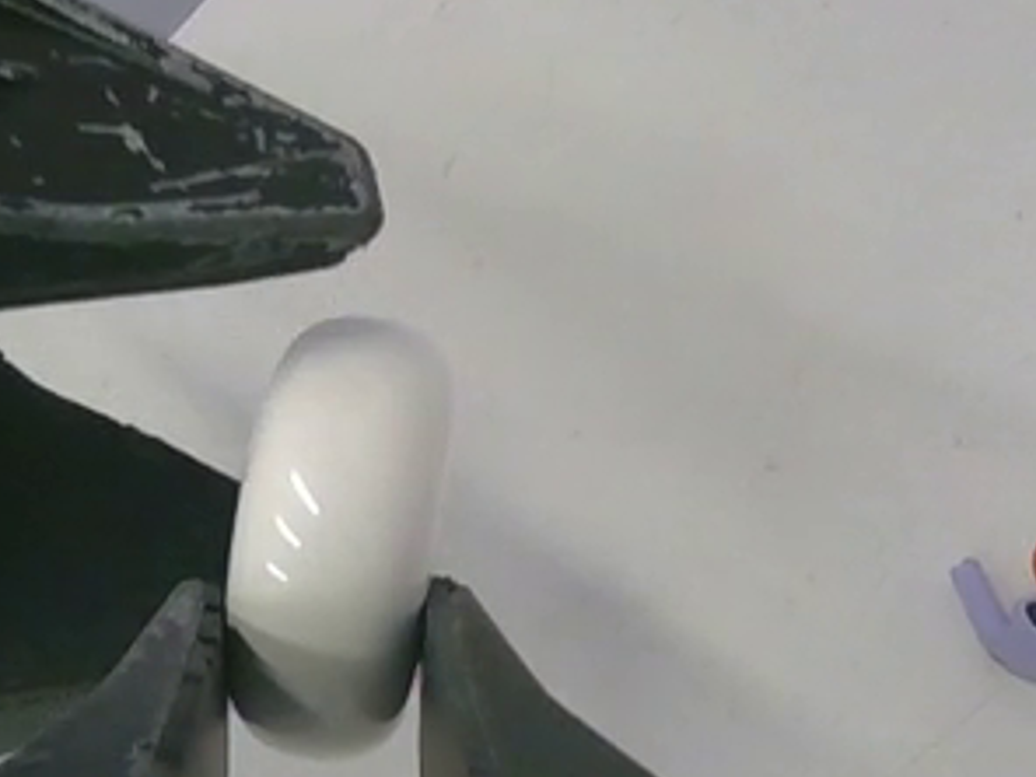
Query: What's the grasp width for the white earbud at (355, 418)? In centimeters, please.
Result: It's about 1.9 centimeters across.
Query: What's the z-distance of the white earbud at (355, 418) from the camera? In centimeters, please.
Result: 13.5 centimeters from the camera.
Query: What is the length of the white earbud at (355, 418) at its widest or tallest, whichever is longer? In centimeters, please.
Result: 4.5 centimeters end to end.
